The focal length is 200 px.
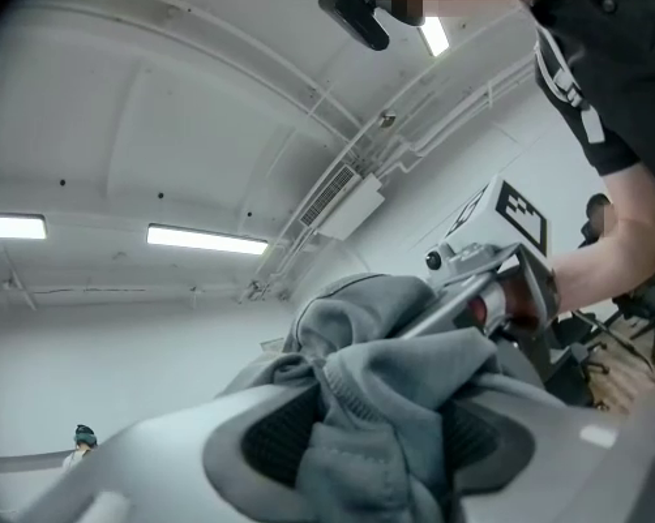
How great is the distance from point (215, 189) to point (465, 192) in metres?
2.900

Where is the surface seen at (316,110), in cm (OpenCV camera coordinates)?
(-18.0, -160.5, 186.6)

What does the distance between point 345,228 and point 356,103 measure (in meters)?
1.559

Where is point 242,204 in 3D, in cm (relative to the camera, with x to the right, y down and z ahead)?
(-106.1, -70.7, 239.2)

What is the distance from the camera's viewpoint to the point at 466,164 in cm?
195.3

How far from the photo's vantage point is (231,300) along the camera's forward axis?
3.200 m

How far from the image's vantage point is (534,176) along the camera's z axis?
1.399m

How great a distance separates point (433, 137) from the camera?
182.8 cm

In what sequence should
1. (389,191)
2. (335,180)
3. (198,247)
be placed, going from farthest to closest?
1. (389,191)
2. (335,180)
3. (198,247)

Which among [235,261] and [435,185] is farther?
[235,261]

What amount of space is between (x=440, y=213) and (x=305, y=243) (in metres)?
1.967

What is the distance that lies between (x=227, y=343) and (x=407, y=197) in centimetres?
329.0

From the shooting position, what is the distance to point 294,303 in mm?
3849

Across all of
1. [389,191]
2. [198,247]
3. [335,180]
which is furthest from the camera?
[389,191]

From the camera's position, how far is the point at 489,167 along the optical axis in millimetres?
1760

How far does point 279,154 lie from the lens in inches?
70.97

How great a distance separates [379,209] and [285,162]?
1.409m

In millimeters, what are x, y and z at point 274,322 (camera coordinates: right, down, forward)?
(-962, 1070, 3421)

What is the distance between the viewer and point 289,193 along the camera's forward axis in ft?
8.587

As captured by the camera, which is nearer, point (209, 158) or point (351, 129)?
point (209, 158)

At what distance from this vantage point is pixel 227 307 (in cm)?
307.5

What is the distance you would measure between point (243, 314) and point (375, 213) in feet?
8.681

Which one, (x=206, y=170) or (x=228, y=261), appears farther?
(x=228, y=261)
